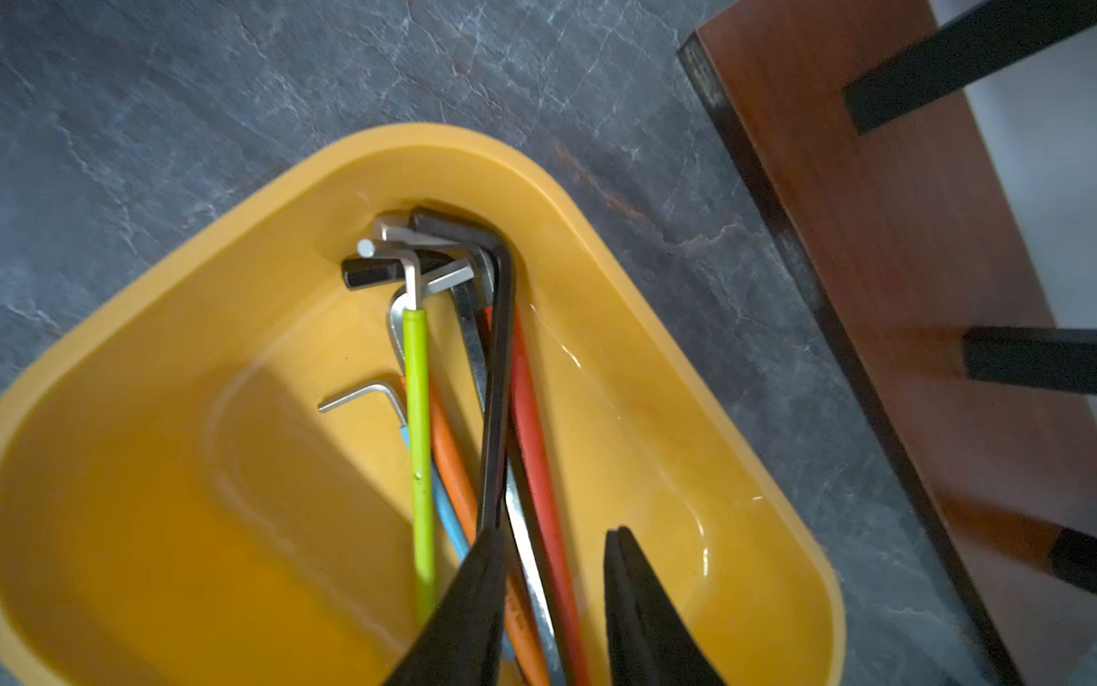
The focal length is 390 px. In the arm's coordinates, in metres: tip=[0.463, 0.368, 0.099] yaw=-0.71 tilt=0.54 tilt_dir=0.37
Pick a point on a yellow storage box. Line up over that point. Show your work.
Yellow storage box: pixel (149, 475)
Going straight down, the gripper lands at: (507, 471)
Offset right in the image ≈ -0.110 m
Offset up in the image ≈ 0.012 m
Image right, in the arm's axes = (cos(yaw), sin(yaw)) = (cos(-0.71), sin(-0.71)) = (0.758, -0.652)
Image up, in the arm's axes = (-sin(yaw), cos(yaw)) = (0.652, 0.758)
Move = offset right × image right + offset up × image up = -0.110 × (0.758, -0.652) + 0.012 × (0.652, 0.758) = (-0.076, 0.081) m
Goal = tip + move = (0.463, 0.368) + (-0.076, 0.081) = (0.387, 0.449) m
Distance to move = √((-0.076)² + 0.081²) = 0.111 m
Lined up to begin with (within 0.02 m)? 0.111 ≥ 0.02, so no
